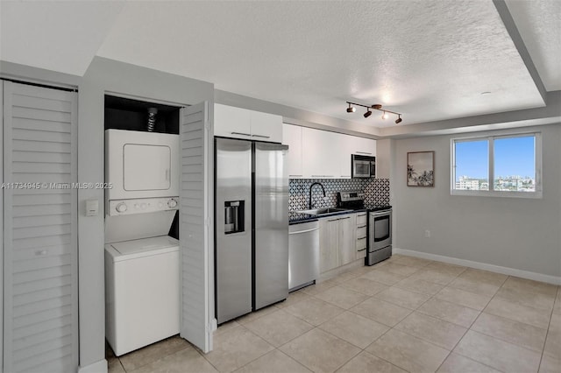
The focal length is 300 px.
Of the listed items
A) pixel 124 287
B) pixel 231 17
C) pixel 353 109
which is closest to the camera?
pixel 231 17

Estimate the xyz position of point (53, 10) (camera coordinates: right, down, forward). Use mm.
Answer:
(-917, -715, 1207)

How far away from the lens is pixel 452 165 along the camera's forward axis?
4918 mm

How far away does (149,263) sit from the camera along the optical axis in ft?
8.13

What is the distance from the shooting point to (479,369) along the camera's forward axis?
222 cm

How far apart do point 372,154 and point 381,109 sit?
5.85ft

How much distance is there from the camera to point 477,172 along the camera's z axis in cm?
470

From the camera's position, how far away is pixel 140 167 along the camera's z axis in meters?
2.52

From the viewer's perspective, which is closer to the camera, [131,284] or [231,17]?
[231,17]

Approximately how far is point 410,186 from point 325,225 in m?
2.21

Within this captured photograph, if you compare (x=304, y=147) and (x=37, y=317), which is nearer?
(x=37, y=317)

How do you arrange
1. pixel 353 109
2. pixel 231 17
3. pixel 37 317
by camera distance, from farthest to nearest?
1. pixel 353 109
2. pixel 37 317
3. pixel 231 17

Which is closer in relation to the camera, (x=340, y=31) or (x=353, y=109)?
(x=340, y=31)

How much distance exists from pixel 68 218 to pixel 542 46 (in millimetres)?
3687

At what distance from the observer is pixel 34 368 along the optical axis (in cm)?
195

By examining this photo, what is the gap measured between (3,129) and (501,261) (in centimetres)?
580

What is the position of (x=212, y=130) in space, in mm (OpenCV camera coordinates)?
(-577, -480, 2531)

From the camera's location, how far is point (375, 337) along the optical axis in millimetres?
2668

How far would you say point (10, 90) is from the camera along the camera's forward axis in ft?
6.11

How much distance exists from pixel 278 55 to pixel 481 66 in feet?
5.27

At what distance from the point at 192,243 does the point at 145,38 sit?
5.03 ft

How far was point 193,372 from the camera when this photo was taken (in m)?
2.19

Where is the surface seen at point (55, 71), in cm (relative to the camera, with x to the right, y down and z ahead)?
(-148, -76, 196)
